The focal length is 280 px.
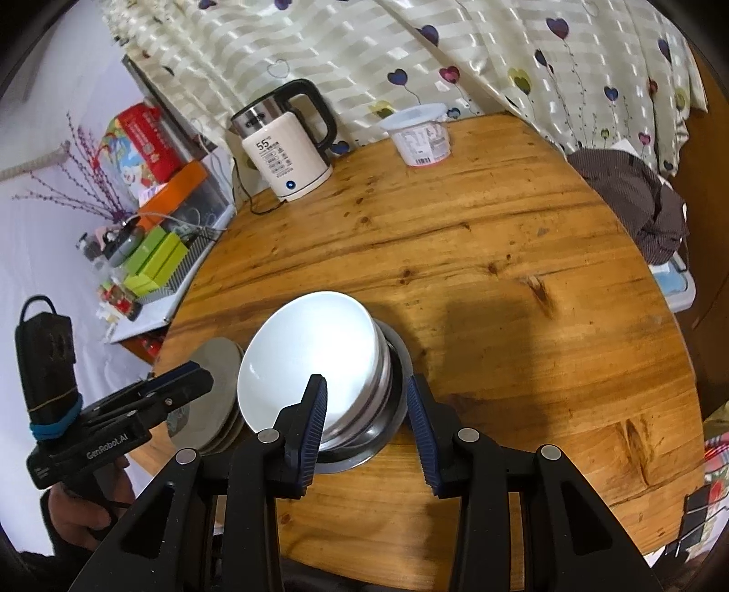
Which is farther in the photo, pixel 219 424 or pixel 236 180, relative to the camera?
pixel 236 180

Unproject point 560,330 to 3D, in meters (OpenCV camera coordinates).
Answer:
(0.157, 0.017, 0.185)

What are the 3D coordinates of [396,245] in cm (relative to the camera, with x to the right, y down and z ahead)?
(3.9, -7.6, 32.8)

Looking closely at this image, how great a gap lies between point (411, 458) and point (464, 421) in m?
0.047

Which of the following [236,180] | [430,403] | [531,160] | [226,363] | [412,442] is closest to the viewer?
[430,403]

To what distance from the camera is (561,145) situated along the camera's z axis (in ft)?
1.616

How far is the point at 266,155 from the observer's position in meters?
0.483

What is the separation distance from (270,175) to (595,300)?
0.595 meters

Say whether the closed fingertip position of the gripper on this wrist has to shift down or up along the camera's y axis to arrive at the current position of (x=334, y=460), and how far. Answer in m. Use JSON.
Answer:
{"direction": "down", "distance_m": 0.062}

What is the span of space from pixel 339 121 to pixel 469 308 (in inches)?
22.04

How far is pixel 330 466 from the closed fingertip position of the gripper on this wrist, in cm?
7.6

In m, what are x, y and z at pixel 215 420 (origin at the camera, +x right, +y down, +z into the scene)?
(-0.152, 0.114, 0.242)

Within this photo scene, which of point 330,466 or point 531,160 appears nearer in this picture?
point 330,466

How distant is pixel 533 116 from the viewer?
47.4 centimetres

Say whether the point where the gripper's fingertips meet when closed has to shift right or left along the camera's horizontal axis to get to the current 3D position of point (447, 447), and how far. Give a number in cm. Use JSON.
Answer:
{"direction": "right", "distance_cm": 2.3}

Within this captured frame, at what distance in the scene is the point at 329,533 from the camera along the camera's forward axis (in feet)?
0.541

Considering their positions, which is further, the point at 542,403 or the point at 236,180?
the point at 236,180

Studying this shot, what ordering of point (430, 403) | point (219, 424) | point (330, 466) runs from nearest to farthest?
point (430, 403), point (330, 466), point (219, 424)

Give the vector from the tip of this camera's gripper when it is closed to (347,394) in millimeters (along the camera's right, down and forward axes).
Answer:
(-10, 13, 27)

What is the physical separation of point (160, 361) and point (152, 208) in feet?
1.591

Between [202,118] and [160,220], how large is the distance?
0.321 meters

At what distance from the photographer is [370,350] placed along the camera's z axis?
164 mm

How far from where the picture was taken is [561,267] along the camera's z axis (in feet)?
0.699

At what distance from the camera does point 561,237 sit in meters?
0.230

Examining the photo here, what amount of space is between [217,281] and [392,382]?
45.7cm

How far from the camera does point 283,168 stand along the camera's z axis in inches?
20.03

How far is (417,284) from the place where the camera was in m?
0.279
